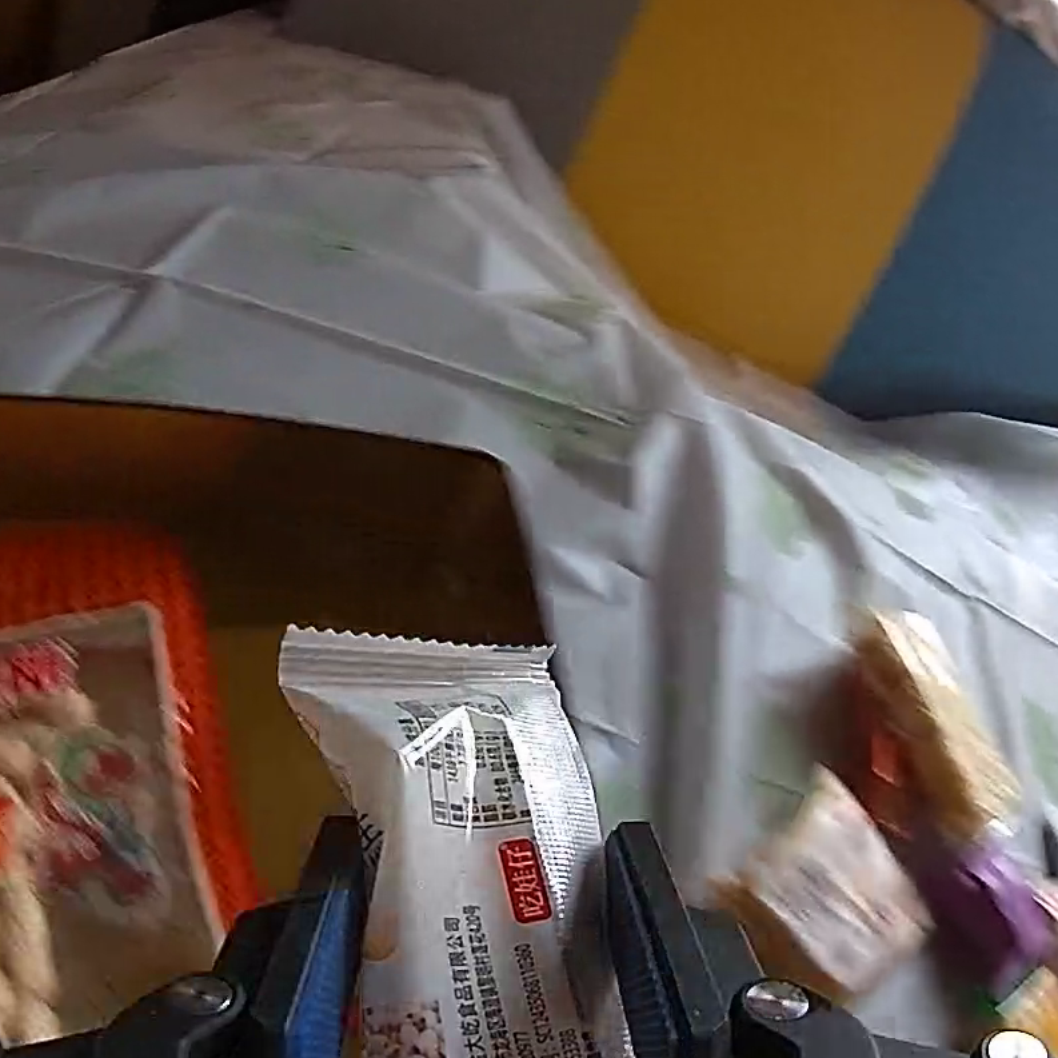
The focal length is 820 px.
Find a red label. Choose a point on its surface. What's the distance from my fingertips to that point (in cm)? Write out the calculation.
Where the fingertips would meet: at (479, 837), depth ~ 13.1 cm
Red label: at (523, 870), depth ~ 10.8 cm
Ahead = object depth - fingertip depth = 10.8 - 13.1 = -2.3 cm
Right of the fingertips ~ 0.6 cm
Down from the fingertips ~ -0.1 cm
Straight-line distance = sqrt(ahead**2 + right**2 + down**2) = sqrt((-2.3)**2 + 0.6**2 + (-0.1)**2) = 2.4 cm
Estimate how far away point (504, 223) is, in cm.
48.7
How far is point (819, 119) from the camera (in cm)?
73.0
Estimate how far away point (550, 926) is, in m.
0.10
